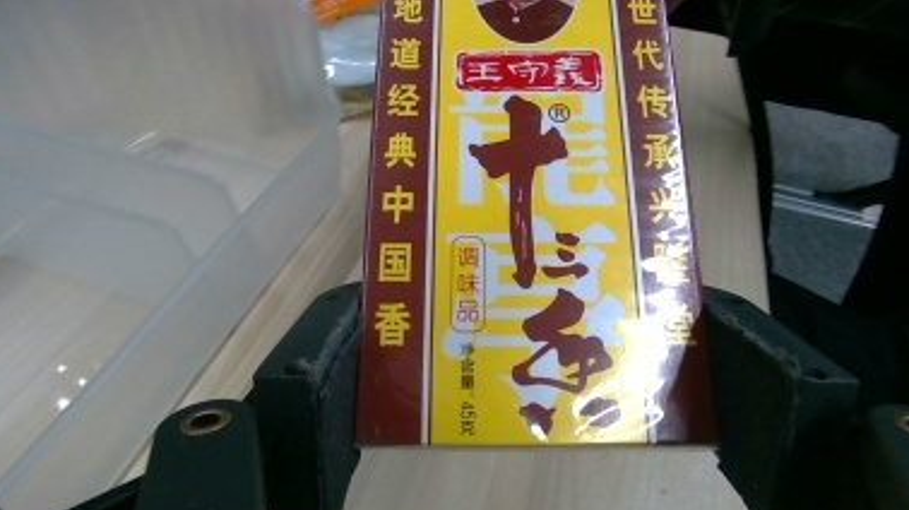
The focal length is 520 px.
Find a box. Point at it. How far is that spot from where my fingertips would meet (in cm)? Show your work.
Where the fingertips would meet: at (525, 321), depth ≈ 11.4 cm
Box: at (535, 345), depth ≈ 8.6 cm
Forward = object depth − fingertip depth = 8.6 − 11.4 = -2.8 cm
Right of the fingertips ≈ -0.1 cm
Down from the fingertips ≈ 0.2 cm
Distance = √(forward² + right² + down²) = √((-2.8)² + (-0.1)² + 0.2²) = 2.8 cm
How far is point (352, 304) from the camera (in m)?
0.087
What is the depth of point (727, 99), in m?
0.376
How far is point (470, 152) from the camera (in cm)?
9.6
